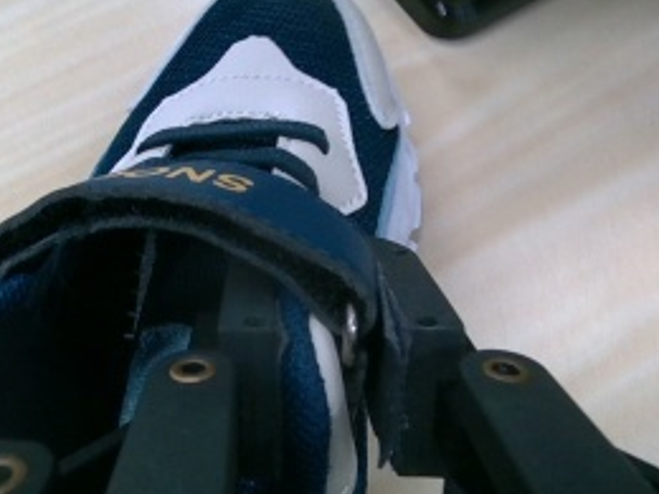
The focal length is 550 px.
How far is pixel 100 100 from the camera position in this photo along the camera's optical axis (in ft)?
0.66

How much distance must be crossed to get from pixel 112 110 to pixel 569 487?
0.19 m

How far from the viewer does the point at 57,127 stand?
0.20 m

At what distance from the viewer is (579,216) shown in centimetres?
18.2

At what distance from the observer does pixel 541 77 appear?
0.20m

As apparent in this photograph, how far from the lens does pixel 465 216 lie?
0.18 meters

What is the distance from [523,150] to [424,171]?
3.3 centimetres

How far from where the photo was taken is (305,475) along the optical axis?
0.247ft

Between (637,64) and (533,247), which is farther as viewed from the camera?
(637,64)

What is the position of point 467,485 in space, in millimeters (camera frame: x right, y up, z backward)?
(17, -30, -72)

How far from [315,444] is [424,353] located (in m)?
0.02

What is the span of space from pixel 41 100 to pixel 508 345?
187mm

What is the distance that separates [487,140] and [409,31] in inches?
2.07

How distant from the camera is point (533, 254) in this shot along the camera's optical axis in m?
0.18

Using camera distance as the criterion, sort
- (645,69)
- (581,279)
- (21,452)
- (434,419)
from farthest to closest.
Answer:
(645,69)
(581,279)
(434,419)
(21,452)

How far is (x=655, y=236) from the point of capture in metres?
0.18

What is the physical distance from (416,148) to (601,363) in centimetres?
8.6

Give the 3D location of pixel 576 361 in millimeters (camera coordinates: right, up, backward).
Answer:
(70, -33, -167)

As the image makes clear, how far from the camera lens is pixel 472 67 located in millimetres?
203

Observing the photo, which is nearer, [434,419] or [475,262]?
[434,419]

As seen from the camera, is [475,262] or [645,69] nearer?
[475,262]

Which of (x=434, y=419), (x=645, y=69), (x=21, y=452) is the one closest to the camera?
(x=21, y=452)

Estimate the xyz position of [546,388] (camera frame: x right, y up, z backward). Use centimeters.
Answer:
(2.6, -1.7, -7.1)
